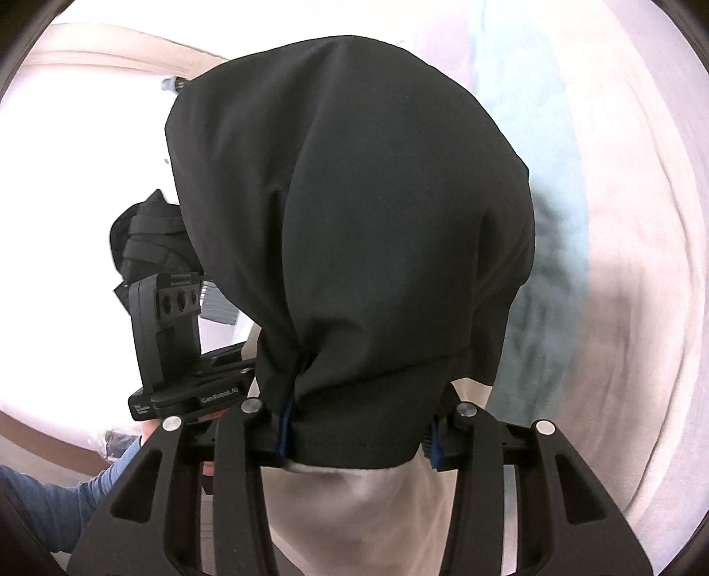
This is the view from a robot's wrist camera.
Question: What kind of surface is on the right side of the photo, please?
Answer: A pale, pastel-striped cloth surface.

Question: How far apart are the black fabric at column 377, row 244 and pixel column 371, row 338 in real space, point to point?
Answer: 2.6 cm

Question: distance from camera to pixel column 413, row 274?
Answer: 7.0 cm

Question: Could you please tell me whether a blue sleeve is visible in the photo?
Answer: Yes, at the lower left.

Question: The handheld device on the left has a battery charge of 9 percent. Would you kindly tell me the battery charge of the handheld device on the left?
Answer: The handheld device's battery charge is 9 percent.

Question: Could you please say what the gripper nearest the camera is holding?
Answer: A piece of black fabric.

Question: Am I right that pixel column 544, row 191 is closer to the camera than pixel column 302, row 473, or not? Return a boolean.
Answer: false

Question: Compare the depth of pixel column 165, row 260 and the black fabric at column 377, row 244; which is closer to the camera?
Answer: the black fabric at column 377, row 244

